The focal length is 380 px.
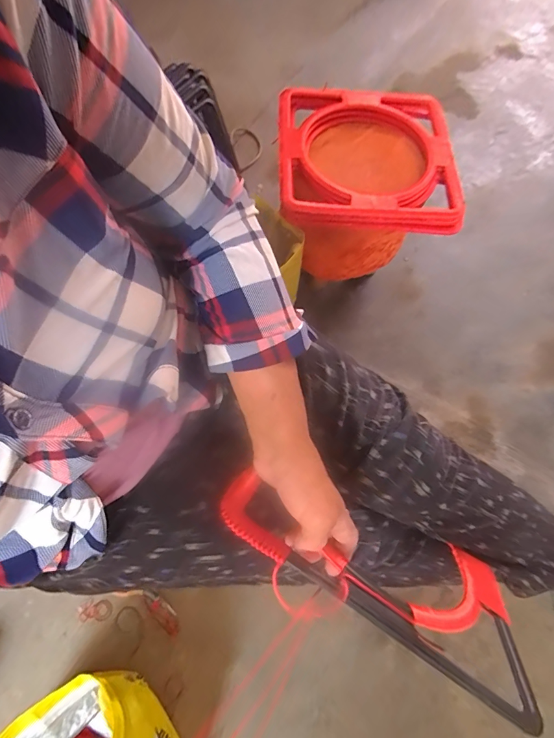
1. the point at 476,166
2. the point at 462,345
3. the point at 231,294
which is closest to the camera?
the point at 231,294

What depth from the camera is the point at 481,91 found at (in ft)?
4.42

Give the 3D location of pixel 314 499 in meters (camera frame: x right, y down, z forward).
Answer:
(0.031, 0.107, 0.312)

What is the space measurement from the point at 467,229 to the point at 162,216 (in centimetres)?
99.1

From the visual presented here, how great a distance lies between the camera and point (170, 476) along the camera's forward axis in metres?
0.35

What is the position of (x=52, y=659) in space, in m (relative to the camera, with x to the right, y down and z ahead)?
(-0.355, 0.461, 0.602)

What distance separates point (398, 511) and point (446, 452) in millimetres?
90

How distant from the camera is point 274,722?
57.4 centimetres

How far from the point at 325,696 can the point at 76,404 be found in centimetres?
62.3

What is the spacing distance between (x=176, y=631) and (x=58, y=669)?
0.19m

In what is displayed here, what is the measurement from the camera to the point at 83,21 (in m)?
0.19

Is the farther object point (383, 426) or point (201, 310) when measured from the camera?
point (383, 426)

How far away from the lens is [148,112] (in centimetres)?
23.2

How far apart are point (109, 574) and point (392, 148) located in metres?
0.85

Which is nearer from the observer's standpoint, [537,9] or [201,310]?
[201,310]

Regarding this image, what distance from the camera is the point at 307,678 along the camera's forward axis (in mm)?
605

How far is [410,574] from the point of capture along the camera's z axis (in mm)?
499

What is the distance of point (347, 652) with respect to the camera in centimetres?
61.9

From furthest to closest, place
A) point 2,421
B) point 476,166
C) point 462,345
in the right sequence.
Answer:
point 476,166 → point 462,345 → point 2,421

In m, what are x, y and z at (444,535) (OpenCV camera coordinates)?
(0.210, 0.210, 0.478)

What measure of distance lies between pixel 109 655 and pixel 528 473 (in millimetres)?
836

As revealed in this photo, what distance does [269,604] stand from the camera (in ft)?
2.20

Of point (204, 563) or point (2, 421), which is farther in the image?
point (204, 563)
